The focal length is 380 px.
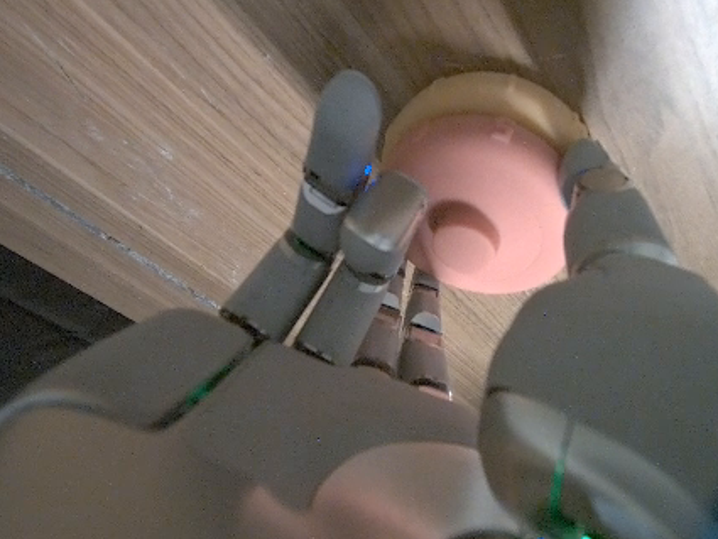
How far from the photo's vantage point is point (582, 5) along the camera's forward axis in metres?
0.110

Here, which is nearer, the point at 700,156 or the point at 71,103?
the point at 700,156

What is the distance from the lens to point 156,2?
17.8 cm

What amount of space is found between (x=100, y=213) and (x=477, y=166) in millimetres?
365

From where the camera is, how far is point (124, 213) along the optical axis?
1.152ft

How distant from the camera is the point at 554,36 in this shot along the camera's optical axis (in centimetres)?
11.9

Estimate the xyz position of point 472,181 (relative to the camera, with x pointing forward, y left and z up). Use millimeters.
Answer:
(123, -38, 27)

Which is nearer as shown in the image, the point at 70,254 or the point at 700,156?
the point at 700,156

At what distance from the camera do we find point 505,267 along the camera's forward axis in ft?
0.453

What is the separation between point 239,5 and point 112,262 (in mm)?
380

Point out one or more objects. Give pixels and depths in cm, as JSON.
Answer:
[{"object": "pink disk", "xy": [482, 227], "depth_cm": 12.8}, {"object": "wider tan disk", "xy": [473, 92], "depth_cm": 12.7}]

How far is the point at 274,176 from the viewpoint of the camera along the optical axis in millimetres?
233

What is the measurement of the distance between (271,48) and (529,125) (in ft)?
0.375

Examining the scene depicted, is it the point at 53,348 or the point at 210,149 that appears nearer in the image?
the point at 210,149

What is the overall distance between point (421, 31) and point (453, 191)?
0.185 feet

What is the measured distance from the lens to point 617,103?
0.408ft

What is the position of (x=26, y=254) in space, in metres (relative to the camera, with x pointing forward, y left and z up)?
(0.552, 0.425, 0.017)

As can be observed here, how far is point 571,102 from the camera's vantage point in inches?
5.13
